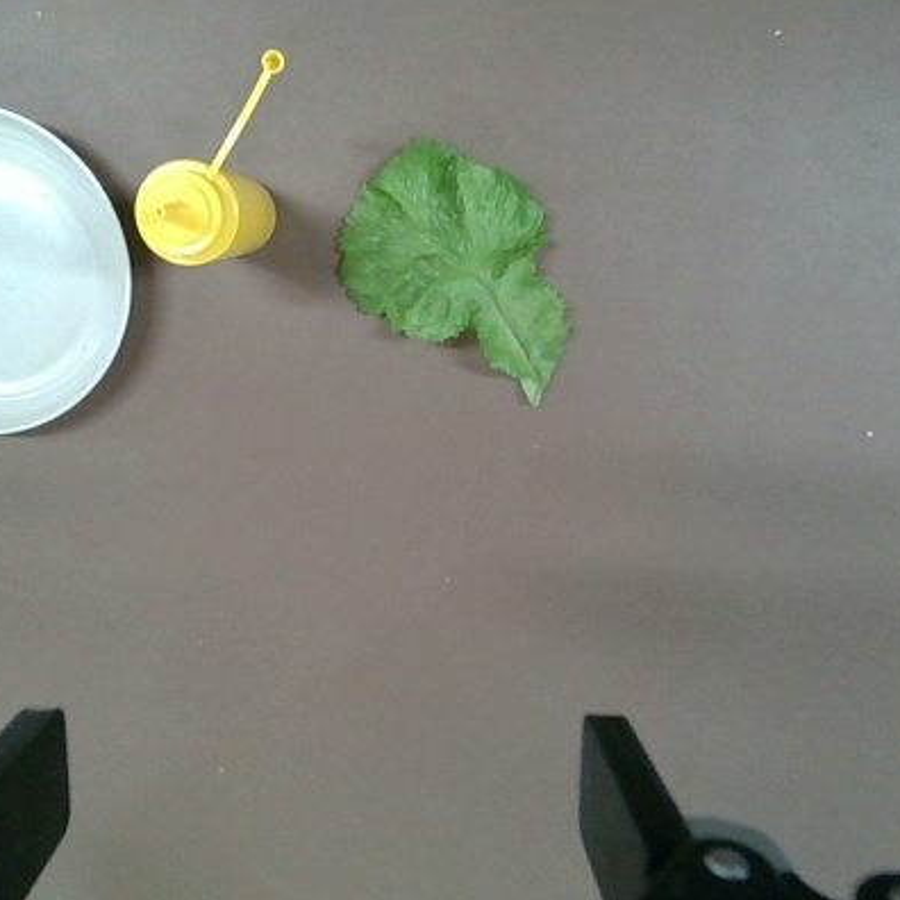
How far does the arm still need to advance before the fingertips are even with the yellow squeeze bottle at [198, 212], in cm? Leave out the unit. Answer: 24.1
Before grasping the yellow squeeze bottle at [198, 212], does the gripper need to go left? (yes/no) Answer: yes
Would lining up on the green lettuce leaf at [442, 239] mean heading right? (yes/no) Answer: yes
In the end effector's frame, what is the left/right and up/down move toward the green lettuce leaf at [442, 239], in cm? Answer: right by 4.5, up by 12.1
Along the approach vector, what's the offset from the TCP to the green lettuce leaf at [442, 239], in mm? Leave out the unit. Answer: 373
